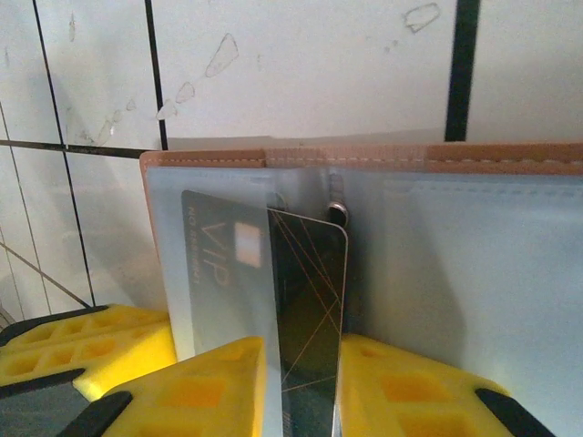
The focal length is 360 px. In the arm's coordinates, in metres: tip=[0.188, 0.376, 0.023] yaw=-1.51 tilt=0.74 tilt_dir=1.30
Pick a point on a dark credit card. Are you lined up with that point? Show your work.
Dark credit card: pixel (311, 300)
Spot straight below the gripper: (299, 355)
Error right in the image ≈ 0.005 m
Error up in the image ≈ 0.018 m
Image right, in the arm's axes = (cos(yaw), sin(yaw)) = (cos(-1.51), sin(-1.51)) = (0.061, -0.998)
Image up, in the arm's axes = (-sin(yaw), cos(yaw)) = (0.998, 0.061)
Move = error right * image right + error up * image up = 0.005 * (0.061, -0.998) + 0.018 * (0.998, 0.061) = (0.018, -0.004) m
Target = tip + move = (0.188, 0.376) + (0.018, -0.004) = (0.206, 0.372) m
Distance to move = sqrt(0.018^2 + (-0.004)^2) = 0.018 m
Lined up (within 0.02 m)? 0.018 < 0.02, so yes
